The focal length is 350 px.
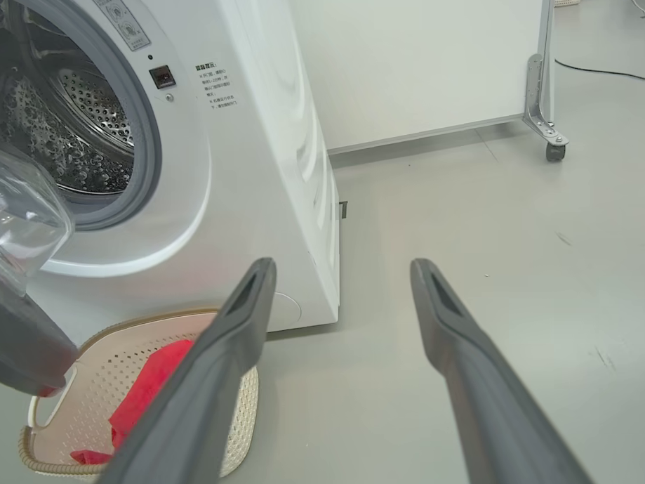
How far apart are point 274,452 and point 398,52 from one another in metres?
0.87

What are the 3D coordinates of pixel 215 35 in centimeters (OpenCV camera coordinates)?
(-10.6, -20.1, 34.4)

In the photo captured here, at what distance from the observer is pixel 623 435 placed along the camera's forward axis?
0.36 meters

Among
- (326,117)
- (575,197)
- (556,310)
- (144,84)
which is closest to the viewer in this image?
(144,84)

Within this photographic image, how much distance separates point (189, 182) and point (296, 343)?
33.7cm

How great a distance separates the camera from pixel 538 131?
2.815ft

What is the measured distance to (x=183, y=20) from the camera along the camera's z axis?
1.095ft

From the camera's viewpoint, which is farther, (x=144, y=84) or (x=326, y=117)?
(x=326, y=117)

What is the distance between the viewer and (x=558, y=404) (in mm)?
412

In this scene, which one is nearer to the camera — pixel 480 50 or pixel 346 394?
pixel 346 394

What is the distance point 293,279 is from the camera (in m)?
0.54

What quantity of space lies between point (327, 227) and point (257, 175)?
0.27m

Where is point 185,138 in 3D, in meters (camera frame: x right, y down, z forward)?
(-0.168, -0.126, 0.426)

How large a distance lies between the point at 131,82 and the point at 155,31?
6.4 cm

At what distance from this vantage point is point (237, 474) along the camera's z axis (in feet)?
1.48

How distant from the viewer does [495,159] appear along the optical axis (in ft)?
3.05

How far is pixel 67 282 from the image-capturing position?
21.43 inches

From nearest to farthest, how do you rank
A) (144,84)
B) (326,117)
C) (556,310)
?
(144,84) < (556,310) < (326,117)

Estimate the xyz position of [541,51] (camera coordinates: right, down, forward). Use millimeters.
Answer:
(496, -433, 779)

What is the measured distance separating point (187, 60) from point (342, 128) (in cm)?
64.1

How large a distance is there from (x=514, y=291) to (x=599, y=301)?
11.8cm

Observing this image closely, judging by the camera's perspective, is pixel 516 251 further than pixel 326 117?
No

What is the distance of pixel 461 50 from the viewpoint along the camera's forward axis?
2.694 feet
